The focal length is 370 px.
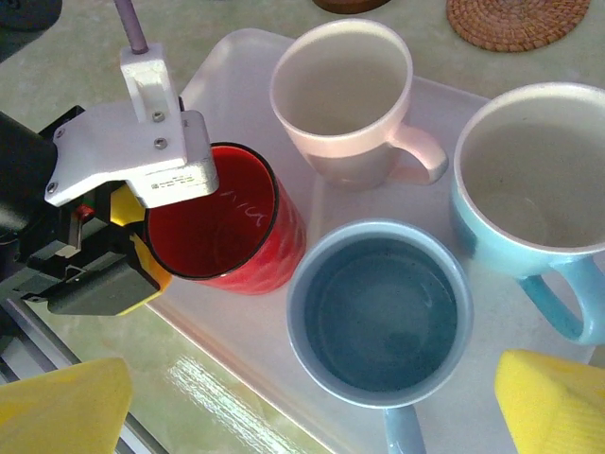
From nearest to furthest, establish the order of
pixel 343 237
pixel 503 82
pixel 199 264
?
pixel 343 237 < pixel 199 264 < pixel 503 82

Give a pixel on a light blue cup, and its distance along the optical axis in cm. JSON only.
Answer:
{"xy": [534, 179], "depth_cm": 22.9}

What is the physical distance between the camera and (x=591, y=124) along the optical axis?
173mm

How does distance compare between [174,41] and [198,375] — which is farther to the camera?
[174,41]

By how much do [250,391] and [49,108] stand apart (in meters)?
0.402

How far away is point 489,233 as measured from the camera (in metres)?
0.162

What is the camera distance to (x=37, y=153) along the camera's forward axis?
167mm

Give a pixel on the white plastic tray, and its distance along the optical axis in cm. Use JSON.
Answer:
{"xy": [240, 52], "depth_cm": 36.9}

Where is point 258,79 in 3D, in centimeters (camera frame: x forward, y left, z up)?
(35.3, 4.5, 14.2)

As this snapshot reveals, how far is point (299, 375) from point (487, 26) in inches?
12.53

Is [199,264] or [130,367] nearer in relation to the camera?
[199,264]

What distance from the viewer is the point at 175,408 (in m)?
0.278

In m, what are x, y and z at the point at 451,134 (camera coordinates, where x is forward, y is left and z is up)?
(0.284, -0.113, 0.072)

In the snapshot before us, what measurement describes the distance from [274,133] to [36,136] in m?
0.191

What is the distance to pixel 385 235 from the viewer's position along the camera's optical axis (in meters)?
0.200

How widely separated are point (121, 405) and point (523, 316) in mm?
235

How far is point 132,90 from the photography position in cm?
14.9

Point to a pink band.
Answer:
(367, 140)

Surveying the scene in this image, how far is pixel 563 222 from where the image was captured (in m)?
0.224

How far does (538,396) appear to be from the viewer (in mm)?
77

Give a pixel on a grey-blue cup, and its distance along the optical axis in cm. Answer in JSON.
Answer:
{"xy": [377, 317], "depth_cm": 25.3}

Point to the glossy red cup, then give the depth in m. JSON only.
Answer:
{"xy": [213, 232], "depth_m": 0.286}
